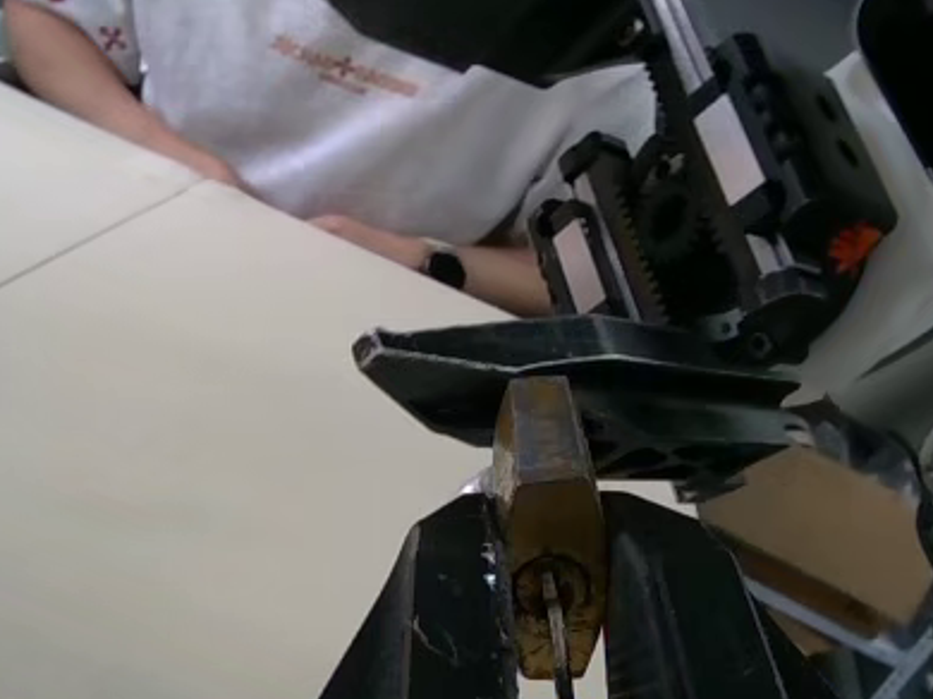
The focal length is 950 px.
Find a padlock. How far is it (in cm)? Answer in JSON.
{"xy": [549, 515], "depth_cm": 9.4}
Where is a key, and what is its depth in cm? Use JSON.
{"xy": [558, 654], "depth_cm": 9.3}
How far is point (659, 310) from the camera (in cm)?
15.7
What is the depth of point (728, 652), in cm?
6.8
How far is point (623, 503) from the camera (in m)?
0.093
